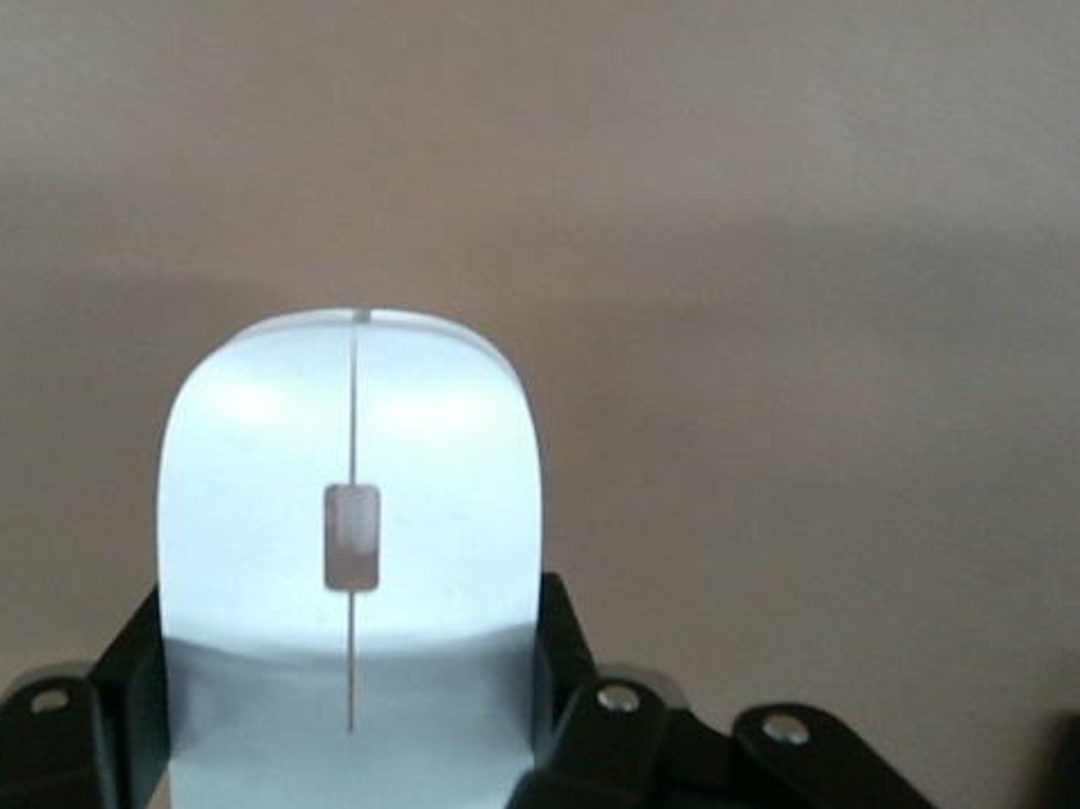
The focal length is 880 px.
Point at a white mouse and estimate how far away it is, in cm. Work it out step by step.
Pixel: (353, 519)
Edge pixels: (160, 578), (537, 578)
Apparent size = 537 - 160 = 377 px
Actual size ≈ 5.6 cm
Depth = focal length · actual size / apparent size = 880 · 5.6 / 377 = 13.1 cm
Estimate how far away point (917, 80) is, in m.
0.227
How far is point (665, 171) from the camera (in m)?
0.232
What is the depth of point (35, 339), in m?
0.242
